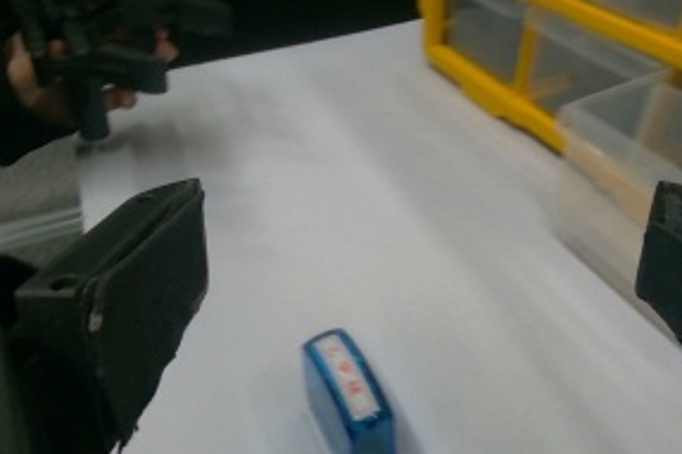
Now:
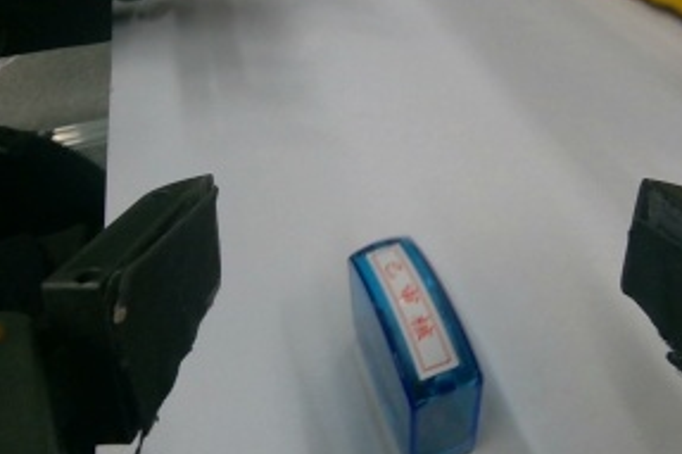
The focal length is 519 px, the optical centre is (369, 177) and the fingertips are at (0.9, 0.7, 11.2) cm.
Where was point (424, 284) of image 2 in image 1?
[353, 360]
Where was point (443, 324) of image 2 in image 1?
[367, 385]
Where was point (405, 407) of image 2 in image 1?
[347, 444]
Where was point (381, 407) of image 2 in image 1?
out of view
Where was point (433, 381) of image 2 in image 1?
[363, 420]
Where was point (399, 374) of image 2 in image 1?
[342, 420]
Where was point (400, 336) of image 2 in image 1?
[340, 394]
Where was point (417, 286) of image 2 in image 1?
[349, 362]
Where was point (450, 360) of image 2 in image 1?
[373, 406]
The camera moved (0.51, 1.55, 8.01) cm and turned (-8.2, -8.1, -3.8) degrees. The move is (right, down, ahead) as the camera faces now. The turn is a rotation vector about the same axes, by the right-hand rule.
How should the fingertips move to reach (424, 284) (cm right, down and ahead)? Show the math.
Same point in image 1: (353, 360)
Lens distortion: small
With the camera's turn undone = (353, 360) rotated by (8.2, 8.1, 3.8) degrees = (417, 281)
Disparity in x = 417 - 424 = -7 px, too small to triangulate
Depth by eye ~ 13.3 cm
Right of the camera = (x - centre x) * depth / focal length = (424 - 369) * 13.3 / 519 = 1.4 cm
Down from the camera = (y - centre y) * depth / focal length = (284 - 177) * 13.3 / 519 = 2.7 cm
From the fingertips = (right, down, depth) - fingertips = (1.4, 2.7, 13.3) - (0.9, 0.7, 11.2) = (0.5, 2.0, 2.1) cm
If I closed now, would that point be between the fingertips? no
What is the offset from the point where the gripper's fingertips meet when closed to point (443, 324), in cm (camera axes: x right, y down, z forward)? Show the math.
Same point in image 1: (367, 385)
Lens distortion: small
With the camera's turn undone = (367, 385) rotated by (8.2, 8.1, 3.8) degrees = (428, 306)
Disparity in y = 306 - 324 = -18 px
Pixels from centre = 306 - 177 = 129 px
Depth = (focal length * move down - pixels from centre * move ahead) / disparity = (519 * 1.55 - 129 * 8.01) / (-18) = (804.45 - 1033.29) / (-18) = -228.84 / (-18) = 12.7 cm
Right of the camera = (x - centre x) * depth / focal length = (443 - 369) * 12.7 / 519 = 1.8 cm
Down from the camera = (y - centre y) * depth / focal length = (324 - 177) * 12.7 / 519 = 3.6 cm
From the fingertips = (right, down, depth) - fingertips = (1.8, 3.6, 12.7) - (0.9, 0.7, 11.2) = (0.9, 2.9, 1.5) cm
If I closed now, would that point be between the fingertips? no
